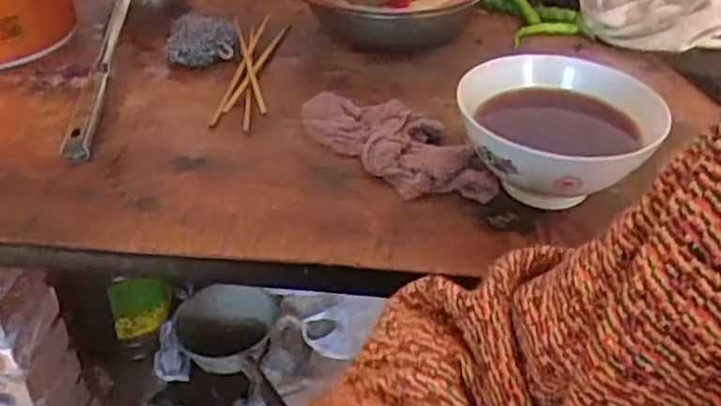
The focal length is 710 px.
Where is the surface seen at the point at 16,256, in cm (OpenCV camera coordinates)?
(-29.9, 4.6, 61.5)

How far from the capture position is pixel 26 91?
0.761 metres

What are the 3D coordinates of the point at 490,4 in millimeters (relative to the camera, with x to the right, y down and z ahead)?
(160, -244, 871)

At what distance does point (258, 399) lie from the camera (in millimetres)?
1091

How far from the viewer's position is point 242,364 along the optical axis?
114.2 centimetres

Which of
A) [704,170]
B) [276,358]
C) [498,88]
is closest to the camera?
[704,170]

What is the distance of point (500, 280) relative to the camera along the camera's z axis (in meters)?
0.336

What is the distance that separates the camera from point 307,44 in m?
0.847

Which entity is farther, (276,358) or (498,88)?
(276,358)

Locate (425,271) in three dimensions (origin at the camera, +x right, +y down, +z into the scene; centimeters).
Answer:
(5.3, 5.5, 57.2)

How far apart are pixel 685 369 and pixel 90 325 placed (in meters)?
1.086

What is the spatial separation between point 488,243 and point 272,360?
0.663 metres

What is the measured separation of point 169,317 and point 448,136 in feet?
2.357

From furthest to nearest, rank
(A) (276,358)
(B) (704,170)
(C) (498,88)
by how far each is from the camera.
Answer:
1. (A) (276,358)
2. (C) (498,88)
3. (B) (704,170)

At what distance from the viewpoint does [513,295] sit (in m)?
0.327

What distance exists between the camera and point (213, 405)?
45.06 inches

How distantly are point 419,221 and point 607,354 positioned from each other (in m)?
0.365

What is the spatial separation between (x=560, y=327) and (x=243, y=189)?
0.405m

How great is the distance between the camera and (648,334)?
0.760 ft

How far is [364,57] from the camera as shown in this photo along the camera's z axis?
80.5 cm

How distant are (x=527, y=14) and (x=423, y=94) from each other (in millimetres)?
222

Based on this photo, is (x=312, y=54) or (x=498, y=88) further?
(x=312, y=54)

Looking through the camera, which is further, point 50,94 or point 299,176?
point 50,94
